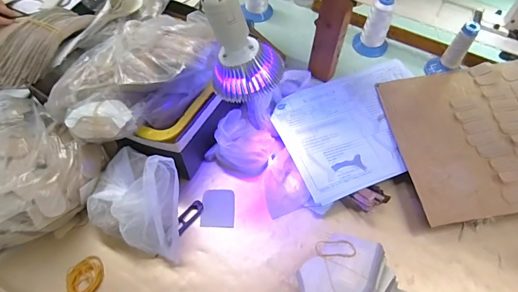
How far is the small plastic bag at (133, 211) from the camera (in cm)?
52.9
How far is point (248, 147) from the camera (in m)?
0.568
